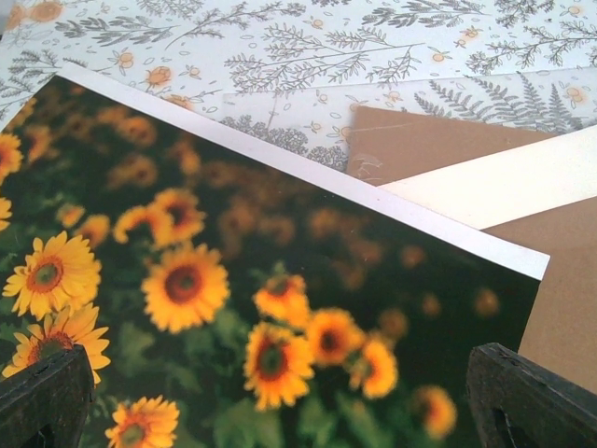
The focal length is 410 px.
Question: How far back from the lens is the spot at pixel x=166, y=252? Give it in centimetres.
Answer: Around 26.5 centimetres

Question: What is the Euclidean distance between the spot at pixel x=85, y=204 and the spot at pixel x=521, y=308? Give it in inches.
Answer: Around 11.6 inches

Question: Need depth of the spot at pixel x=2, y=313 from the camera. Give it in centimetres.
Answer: Around 24.6 centimetres

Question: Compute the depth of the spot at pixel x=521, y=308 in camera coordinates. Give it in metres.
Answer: Around 0.251 metres

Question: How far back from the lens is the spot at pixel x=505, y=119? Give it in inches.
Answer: Around 12.5 inches

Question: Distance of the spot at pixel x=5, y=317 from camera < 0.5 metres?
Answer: Yes

